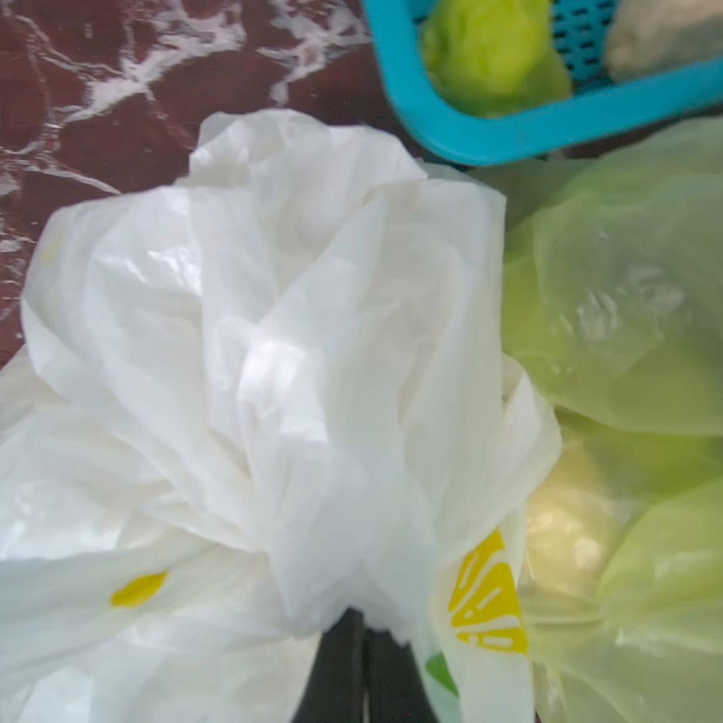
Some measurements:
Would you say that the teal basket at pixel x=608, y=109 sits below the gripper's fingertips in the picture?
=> No.
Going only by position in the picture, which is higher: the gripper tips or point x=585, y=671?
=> The gripper tips are higher in the picture.
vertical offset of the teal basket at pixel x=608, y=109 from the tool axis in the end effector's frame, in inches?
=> Move 4 in up.
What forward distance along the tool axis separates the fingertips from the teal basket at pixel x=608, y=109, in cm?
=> Around 10 cm to go.
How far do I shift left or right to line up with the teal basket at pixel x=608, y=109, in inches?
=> Something like 3 in to the right.
